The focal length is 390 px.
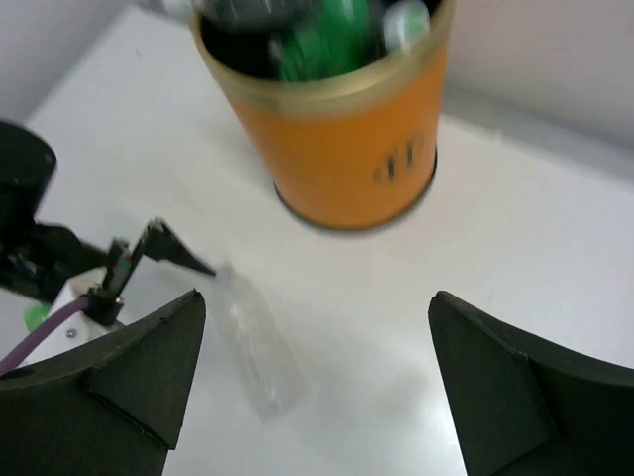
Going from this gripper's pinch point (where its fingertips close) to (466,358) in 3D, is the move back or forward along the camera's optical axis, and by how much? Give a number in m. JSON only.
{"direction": "back", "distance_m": 0.036}

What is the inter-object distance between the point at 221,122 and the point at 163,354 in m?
0.57

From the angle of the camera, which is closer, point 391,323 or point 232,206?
point 391,323

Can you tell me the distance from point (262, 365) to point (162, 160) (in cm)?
36.1

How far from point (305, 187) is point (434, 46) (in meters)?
0.19

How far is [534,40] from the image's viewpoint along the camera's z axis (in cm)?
46.5

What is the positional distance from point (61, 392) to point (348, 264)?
44.0 centimetres

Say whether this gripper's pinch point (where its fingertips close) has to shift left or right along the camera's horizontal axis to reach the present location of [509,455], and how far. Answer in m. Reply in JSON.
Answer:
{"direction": "right", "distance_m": 0.045}

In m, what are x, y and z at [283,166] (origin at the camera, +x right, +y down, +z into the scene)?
(-0.041, -0.078, 0.397)

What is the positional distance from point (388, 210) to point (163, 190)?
34.4cm

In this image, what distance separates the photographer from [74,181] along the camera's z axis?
630mm

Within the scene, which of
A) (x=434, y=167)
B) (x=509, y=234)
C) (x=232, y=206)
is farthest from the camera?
(x=232, y=206)

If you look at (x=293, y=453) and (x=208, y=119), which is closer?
(x=293, y=453)

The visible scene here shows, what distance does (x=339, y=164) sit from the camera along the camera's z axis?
1.195ft

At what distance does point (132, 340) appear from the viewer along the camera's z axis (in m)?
0.09

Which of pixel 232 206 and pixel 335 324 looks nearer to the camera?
pixel 335 324

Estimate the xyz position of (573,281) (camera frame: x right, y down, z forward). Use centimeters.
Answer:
(28.7, 4.4, 44.6)

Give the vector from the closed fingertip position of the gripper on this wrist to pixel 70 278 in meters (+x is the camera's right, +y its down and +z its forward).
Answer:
(-0.185, 0.005, 0.138)

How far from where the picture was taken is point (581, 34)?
43.1 cm

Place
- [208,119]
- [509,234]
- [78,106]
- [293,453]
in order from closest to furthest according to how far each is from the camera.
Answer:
[293,453], [509,234], [208,119], [78,106]

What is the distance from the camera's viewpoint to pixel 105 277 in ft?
0.94

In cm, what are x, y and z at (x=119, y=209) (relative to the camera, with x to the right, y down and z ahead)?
(-31.4, -5.1, 59.4)

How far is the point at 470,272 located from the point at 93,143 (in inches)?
24.75

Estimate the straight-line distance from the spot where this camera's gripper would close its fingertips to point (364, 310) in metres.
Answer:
0.34

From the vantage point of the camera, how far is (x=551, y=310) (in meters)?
0.44

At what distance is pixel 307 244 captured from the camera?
1.703 ft

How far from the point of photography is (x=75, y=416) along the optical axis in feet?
0.23
